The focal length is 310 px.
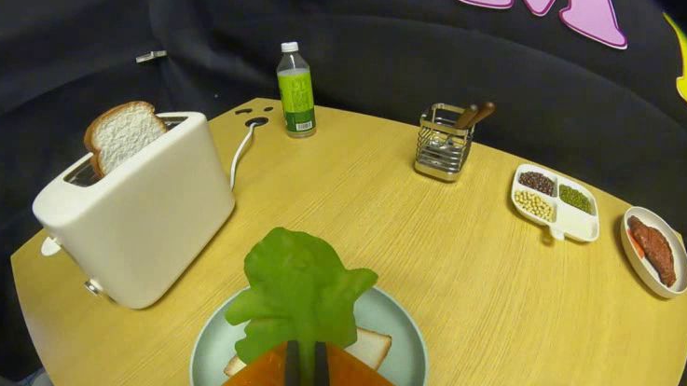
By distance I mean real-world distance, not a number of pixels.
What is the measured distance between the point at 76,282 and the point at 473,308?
1.641 feet

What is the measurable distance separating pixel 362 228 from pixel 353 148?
0.717 feet

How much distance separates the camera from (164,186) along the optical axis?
26.0cm

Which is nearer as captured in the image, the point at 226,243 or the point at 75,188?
the point at 75,188

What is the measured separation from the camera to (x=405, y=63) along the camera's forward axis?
56.9 cm

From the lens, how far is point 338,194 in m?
0.430

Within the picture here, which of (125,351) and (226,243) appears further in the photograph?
(226,243)

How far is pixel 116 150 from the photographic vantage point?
225mm

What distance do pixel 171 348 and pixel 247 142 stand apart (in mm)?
460

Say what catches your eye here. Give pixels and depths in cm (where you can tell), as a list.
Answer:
- green bottle [295, 91]: 51.2 cm
- white toaster [140, 210]: 23.5 cm
- leafy greens [298, 294]
- pale green plate [404, 336]: 22.5 cm
- wire utensil holder [446, 142]

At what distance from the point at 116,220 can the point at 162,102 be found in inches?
32.98

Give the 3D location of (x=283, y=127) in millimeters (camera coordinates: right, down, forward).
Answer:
(-124, -163, 632)

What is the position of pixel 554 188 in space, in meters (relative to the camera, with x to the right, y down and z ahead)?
(0.330, -0.019, 0.396)

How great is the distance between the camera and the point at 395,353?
217mm

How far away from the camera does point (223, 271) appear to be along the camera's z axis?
31.3 centimetres

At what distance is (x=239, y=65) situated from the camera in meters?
0.785

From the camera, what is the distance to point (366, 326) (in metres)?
0.242

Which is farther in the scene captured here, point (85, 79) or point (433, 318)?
point (85, 79)
